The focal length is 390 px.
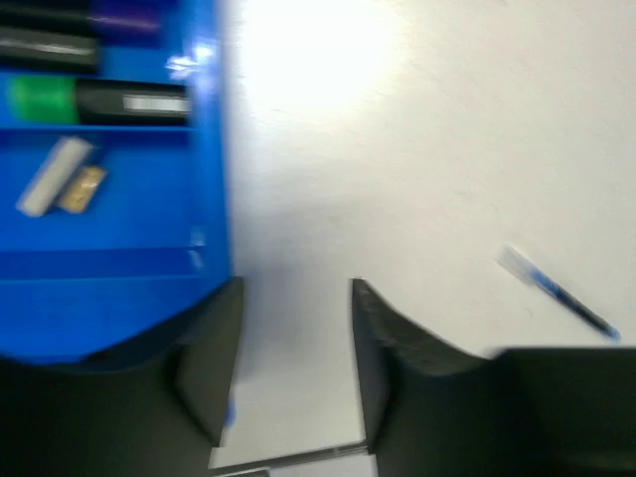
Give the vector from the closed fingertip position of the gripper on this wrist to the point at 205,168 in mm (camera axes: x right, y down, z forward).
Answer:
(-45, -52, 38)

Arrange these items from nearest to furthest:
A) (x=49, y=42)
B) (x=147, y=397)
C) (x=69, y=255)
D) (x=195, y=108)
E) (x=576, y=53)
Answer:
(x=147, y=397)
(x=195, y=108)
(x=49, y=42)
(x=69, y=255)
(x=576, y=53)

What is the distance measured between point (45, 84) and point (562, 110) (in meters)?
0.348

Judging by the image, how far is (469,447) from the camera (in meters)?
0.046

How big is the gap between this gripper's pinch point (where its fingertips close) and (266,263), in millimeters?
145

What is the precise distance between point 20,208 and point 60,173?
0.197 ft

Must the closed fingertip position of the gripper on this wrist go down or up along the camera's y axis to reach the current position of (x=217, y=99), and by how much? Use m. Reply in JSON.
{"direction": "up", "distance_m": 0.083}

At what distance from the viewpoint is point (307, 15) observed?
251 mm

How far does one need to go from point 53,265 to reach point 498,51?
0.325 m

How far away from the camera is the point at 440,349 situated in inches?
3.17

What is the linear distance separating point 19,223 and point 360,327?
0.256 m

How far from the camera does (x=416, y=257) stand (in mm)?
304

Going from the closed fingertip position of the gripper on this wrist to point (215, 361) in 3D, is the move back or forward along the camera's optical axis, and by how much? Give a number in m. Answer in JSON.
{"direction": "back", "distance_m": 0.043}

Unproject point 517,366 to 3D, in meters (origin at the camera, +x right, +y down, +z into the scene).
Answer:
(0.019, 0.011, 0.035)

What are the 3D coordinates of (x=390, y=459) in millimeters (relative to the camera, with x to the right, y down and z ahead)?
(16, 44, 78)

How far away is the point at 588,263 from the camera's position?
0.323 meters

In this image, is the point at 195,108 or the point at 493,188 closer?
the point at 195,108

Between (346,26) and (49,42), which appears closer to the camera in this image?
(49,42)

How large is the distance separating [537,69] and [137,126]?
276 mm

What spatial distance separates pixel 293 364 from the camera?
1.039 ft

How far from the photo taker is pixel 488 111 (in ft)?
0.919

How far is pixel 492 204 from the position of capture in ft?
0.982

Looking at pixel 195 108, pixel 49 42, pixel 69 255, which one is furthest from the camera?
pixel 69 255

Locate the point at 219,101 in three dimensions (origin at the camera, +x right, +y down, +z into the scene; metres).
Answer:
(-0.043, -0.066, 0.182)

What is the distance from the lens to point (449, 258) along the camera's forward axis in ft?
1.009

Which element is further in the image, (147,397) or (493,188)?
(493,188)

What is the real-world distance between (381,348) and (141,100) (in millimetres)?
219
